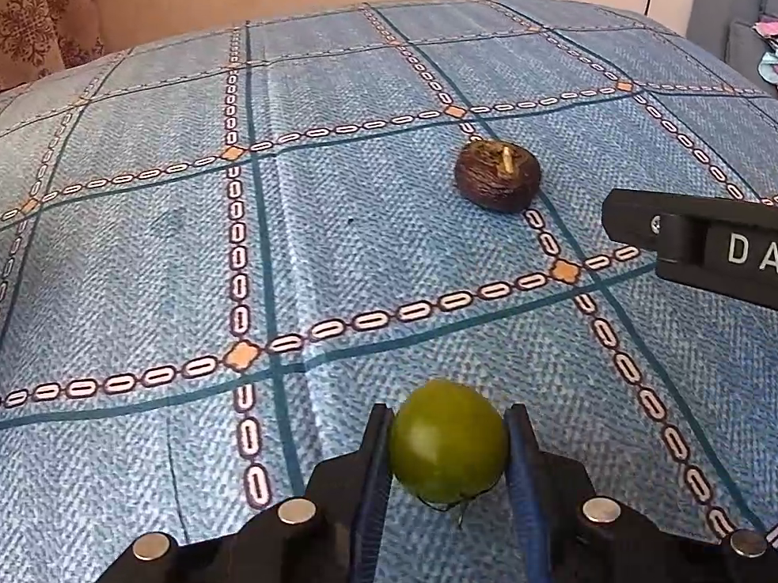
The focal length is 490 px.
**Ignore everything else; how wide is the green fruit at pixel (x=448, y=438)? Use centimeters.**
2.8 centimeters.

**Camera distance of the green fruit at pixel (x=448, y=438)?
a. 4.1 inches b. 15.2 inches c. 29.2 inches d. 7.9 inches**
a

